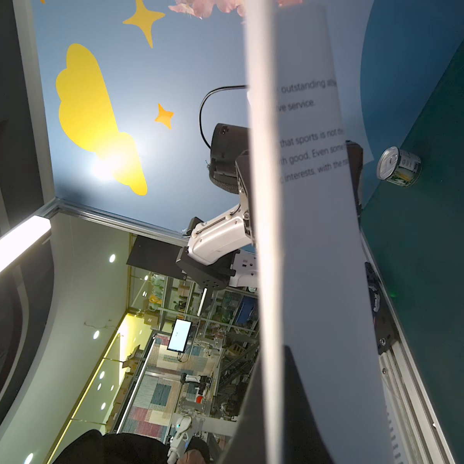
The physical width of the small can at pixel [399, 165] comes out to 3.7 inches.
